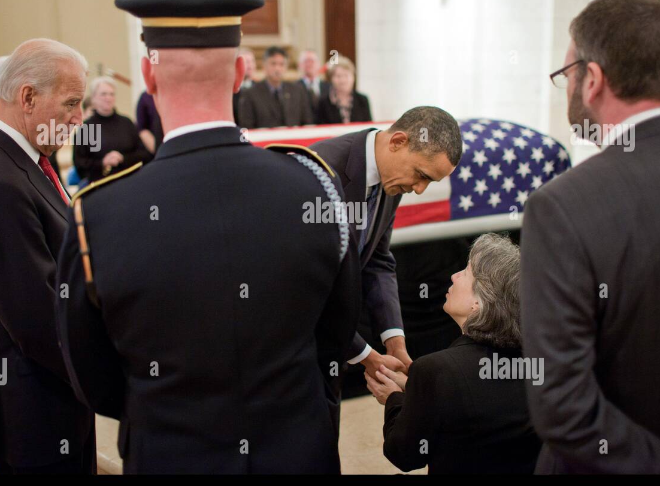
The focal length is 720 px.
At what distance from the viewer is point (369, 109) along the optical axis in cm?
709

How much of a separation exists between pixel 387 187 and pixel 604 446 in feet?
4.39

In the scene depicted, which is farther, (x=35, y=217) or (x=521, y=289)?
(x=35, y=217)

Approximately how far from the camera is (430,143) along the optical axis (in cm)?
230

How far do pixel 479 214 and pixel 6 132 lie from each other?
3278mm

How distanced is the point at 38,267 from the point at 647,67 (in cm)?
138

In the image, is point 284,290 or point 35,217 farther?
point 35,217

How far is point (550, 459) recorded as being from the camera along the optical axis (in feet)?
4.60

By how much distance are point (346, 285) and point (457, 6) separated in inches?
307

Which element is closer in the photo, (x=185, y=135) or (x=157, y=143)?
(x=185, y=135)

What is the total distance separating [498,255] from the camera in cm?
187

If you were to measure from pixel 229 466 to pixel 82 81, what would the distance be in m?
1.15

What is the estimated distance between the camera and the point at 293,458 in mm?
1384

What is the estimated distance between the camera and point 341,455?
10.6ft

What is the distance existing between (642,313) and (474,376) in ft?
1.83

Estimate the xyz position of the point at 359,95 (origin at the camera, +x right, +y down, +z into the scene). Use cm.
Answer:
(29, -146, 715)

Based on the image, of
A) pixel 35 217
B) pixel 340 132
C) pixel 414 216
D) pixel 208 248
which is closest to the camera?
pixel 208 248

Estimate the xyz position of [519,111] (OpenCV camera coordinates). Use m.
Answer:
(2.25, -1.56, 8.57)

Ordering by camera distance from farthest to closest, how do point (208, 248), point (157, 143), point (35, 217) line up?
1. point (157, 143)
2. point (35, 217)
3. point (208, 248)

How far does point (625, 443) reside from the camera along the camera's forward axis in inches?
48.6

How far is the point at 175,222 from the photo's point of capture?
1.22 meters

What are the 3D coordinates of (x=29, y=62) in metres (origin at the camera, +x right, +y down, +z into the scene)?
(-0.77, -0.46, 1.86)

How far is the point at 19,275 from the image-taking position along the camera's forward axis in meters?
1.71
